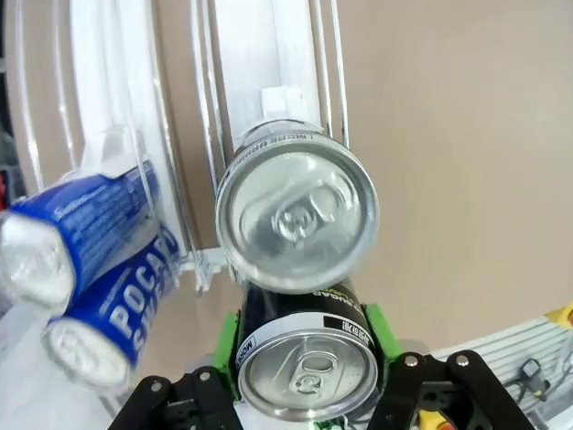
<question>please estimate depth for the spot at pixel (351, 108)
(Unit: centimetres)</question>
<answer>23.7 centimetres</answer>
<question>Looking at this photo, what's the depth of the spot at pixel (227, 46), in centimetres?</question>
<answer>21.2 centimetres</answer>
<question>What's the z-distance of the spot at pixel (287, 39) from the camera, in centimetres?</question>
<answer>21.3 centimetres</answer>
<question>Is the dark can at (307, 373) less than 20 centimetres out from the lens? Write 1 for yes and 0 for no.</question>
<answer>1</answer>
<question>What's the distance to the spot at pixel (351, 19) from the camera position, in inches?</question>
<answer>8.4 inches</answer>
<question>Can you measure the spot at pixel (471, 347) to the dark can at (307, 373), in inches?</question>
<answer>21.9 inches</answer>
